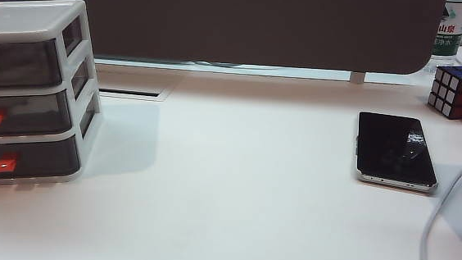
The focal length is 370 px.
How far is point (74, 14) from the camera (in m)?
0.407
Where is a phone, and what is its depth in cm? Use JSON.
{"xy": [396, 152], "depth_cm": 42.0}
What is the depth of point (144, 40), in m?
0.685
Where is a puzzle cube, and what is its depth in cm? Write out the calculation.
Location: (446, 92)
Edge pixels: (444, 66), (444, 116)
Size in pixels = 116 - 66 = 50 px
Actual size: about 6.9 cm
Depth = focal length * actual size / size in pixels = 370 * 6.9 / 50 = 51.1 cm
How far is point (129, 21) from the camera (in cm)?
67.6
